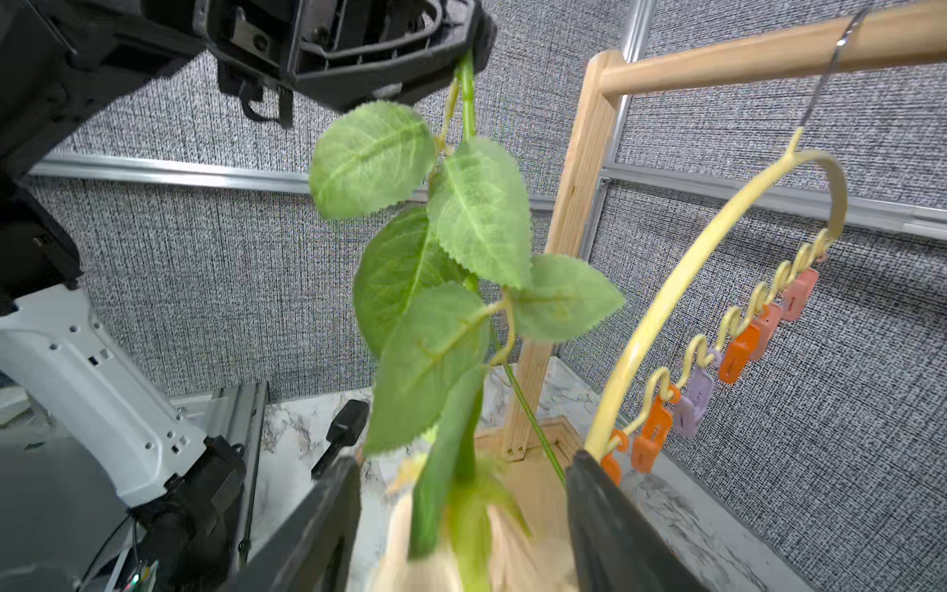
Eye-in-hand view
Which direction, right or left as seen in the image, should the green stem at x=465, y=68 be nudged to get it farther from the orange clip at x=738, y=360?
left
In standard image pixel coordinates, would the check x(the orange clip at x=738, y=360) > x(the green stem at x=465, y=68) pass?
yes
